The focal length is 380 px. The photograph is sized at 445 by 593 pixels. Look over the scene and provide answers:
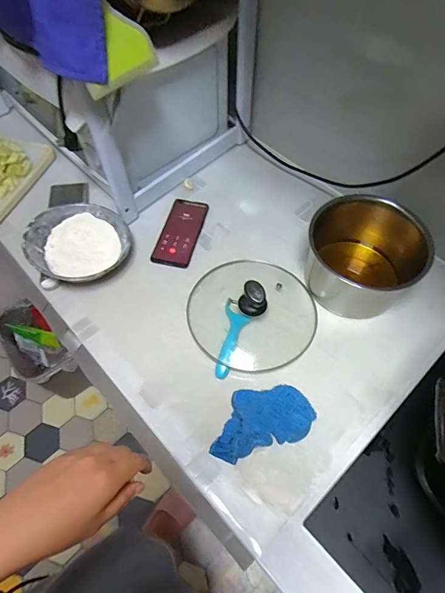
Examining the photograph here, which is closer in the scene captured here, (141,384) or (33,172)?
(141,384)

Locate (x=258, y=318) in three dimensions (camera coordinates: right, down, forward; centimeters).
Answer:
(6.1, 3.8, 66.4)

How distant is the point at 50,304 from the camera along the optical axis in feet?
2.274

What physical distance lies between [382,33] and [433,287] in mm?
513

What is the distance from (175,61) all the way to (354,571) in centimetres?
83.2

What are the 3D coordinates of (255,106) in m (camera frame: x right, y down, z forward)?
(0.072, -0.422, 0.851)

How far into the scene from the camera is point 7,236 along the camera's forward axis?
2.514 feet

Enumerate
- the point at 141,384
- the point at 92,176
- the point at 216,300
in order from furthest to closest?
the point at 92,176 → the point at 216,300 → the point at 141,384

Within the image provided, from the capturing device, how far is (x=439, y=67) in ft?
2.573

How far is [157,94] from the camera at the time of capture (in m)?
0.709

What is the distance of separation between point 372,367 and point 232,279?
285 millimetres

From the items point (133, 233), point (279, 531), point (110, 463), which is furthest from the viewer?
point (133, 233)

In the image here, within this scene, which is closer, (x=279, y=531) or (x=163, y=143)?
(x=279, y=531)

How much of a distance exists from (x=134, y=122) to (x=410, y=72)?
0.583m

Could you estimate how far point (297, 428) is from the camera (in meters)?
0.574

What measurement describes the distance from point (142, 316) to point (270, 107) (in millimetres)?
546

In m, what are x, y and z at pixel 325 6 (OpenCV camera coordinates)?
(0.193, -0.544, 0.720)

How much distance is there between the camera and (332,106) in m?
0.855

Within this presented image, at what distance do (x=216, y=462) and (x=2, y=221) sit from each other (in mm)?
641

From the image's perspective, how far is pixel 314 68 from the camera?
799mm

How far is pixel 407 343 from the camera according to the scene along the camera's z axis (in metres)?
0.653

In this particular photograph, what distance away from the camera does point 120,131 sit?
684mm

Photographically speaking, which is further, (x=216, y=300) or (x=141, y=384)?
(x=216, y=300)
